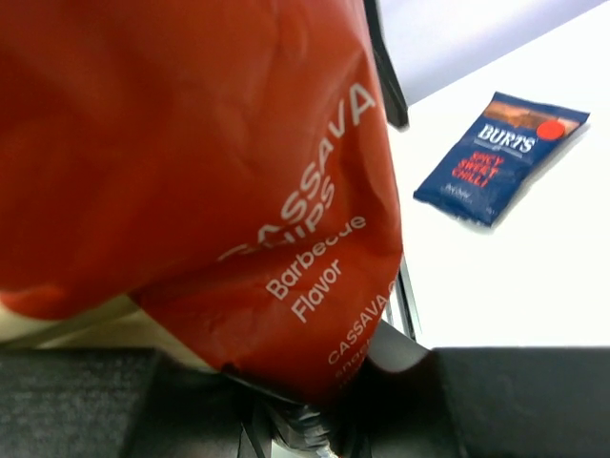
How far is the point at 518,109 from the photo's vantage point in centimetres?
51.1

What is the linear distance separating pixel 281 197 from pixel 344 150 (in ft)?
0.06

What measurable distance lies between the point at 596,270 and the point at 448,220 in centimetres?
17.8

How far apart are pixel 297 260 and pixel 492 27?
2.393ft

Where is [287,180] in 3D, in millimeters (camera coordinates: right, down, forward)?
(-4, -9, 62)

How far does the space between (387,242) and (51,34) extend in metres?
0.07

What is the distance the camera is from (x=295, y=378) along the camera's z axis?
0.07 meters

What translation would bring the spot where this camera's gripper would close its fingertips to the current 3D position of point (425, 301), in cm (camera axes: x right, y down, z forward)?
(14.9, 6.7, 32.1)

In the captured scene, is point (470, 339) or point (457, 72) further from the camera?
point (457, 72)

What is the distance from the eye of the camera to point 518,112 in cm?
50.7

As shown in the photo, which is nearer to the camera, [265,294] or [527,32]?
[265,294]

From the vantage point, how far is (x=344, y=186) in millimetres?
74

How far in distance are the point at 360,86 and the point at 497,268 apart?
43.6 cm

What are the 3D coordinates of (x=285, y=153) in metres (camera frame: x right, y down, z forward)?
(-0.004, -0.013, 0.061)

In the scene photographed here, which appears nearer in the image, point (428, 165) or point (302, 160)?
point (302, 160)

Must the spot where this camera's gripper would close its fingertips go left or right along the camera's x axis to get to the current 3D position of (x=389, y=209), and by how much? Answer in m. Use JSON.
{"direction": "right", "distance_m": 0.019}

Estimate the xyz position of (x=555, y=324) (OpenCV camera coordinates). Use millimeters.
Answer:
(251, 93, 376)

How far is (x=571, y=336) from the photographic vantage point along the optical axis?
0.36 meters

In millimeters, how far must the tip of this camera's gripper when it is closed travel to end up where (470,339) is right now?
337

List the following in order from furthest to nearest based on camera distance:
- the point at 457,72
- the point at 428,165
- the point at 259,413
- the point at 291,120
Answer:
the point at 457,72, the point at 428,165, the point at 259,413, the point at 291,120

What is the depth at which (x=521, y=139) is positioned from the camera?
48.4 centimetres

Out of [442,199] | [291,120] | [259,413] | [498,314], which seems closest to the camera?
[291,120]

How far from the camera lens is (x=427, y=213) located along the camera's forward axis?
0.54 meters

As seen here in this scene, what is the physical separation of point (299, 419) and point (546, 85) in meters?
0.64

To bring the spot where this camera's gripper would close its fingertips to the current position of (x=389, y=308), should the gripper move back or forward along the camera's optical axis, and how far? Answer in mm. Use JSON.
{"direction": "forward", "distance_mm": 343}

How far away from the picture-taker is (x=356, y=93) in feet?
0.22

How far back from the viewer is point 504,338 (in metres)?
0.40
